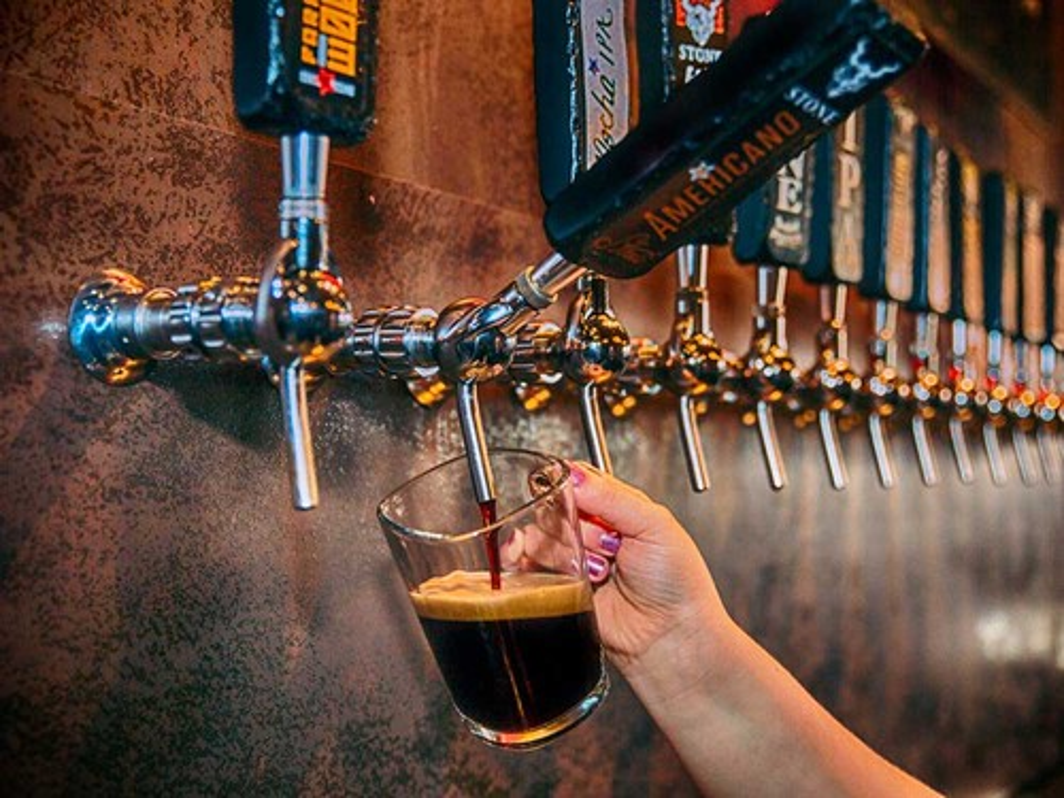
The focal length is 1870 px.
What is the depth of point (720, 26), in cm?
83.8
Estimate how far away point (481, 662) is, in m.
0.68
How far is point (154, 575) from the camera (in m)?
0.72
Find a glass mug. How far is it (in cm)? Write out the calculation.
Position in the image: (513, 622)
Opposite edges: (458, 458), (547, 741)
Span in pixels = √((547 - 458)² + (741 - 458)²) = 297 px
Real span ≈ 11.0 cm
Distance from the camera = focal length · real span / span in pixels = 1870 · 11.0 / 297 = 69.3 cm
